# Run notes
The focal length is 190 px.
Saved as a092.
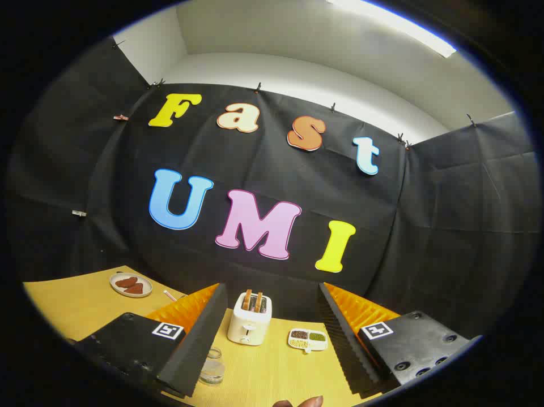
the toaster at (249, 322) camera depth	42.4 cm
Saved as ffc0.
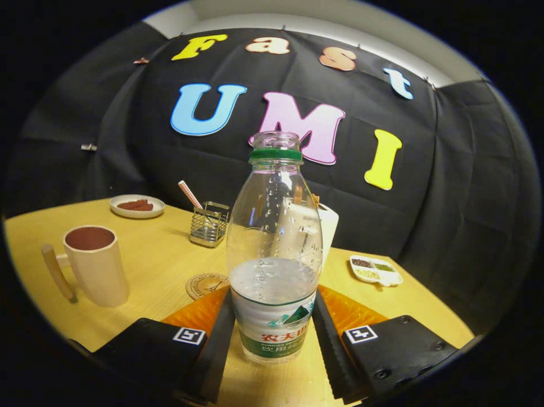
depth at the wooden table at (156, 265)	27.9 cm
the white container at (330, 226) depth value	34.7 cm
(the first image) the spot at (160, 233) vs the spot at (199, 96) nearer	The spot at (160, 233)
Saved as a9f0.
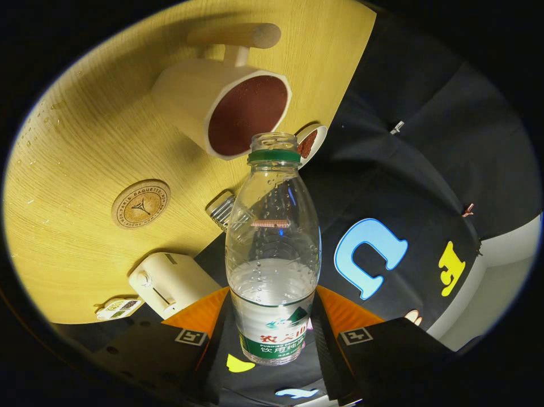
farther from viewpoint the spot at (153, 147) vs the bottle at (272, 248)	The spot at (153, 147)
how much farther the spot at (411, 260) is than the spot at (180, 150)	38.0 cm
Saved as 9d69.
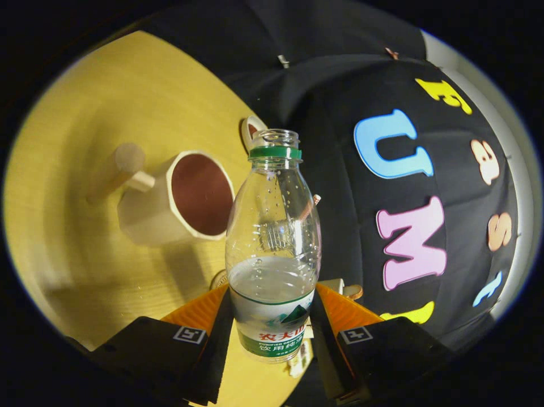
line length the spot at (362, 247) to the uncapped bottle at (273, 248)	60.6 cm
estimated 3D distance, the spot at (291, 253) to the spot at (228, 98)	67.0 cm
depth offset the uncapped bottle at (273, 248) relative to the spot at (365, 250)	-48.8 cm
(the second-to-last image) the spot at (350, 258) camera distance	62.9 cm
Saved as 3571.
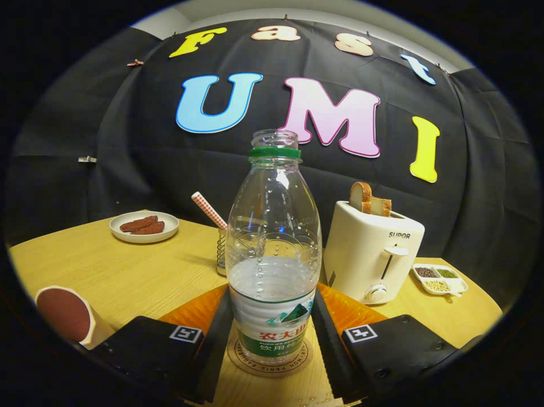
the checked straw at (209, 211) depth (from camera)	23.6 cm
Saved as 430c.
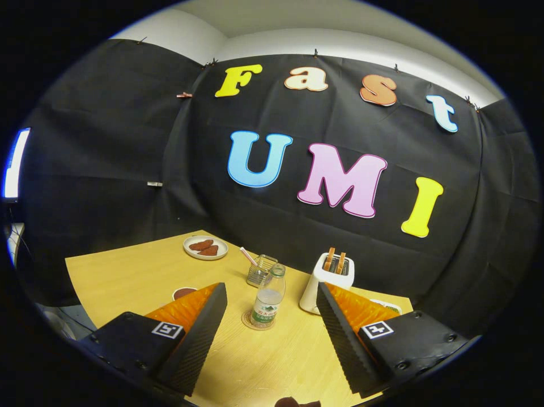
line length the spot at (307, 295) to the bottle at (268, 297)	16.3 cm
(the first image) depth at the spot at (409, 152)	101.3 cm
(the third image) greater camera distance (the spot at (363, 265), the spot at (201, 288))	The spot at (363, 265)
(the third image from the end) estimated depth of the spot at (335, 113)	66.7 cm
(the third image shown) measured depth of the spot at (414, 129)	61.8 cm
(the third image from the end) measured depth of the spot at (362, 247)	58.8 cm
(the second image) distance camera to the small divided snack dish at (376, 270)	41.2 cm
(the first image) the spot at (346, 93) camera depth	116.4 cm
